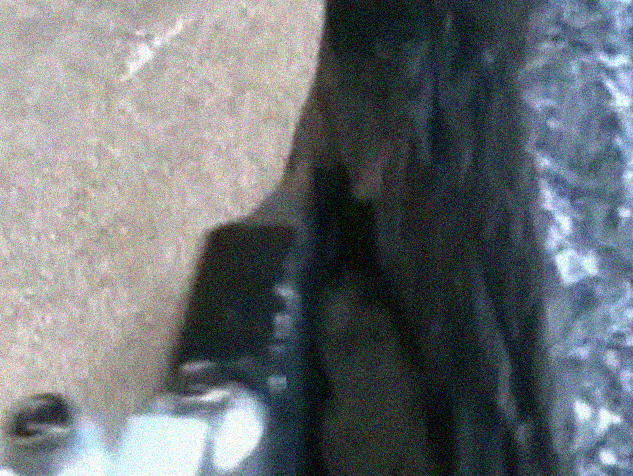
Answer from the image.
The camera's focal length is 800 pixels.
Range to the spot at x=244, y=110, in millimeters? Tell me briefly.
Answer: Approximately 381 mm.
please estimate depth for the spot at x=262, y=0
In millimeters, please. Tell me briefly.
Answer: I'd estimate 401 mm.
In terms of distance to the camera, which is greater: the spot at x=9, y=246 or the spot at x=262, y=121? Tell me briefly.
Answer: The spot at x=262, y=121 is the farther one.
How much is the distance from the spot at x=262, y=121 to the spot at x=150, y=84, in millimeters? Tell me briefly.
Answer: approx 53 mm
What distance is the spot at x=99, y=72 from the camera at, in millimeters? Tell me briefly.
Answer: Close to 362 mm.
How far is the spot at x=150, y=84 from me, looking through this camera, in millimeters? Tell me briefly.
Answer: Close to 369 mm.
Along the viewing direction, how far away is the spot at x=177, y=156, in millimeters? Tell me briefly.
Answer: I'd estimate 363 mm.
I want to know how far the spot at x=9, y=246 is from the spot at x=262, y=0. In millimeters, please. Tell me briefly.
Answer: Looks like 152 mm.
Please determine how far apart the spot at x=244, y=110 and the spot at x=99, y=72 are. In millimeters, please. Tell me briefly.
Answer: About 66 mm, straight-line.
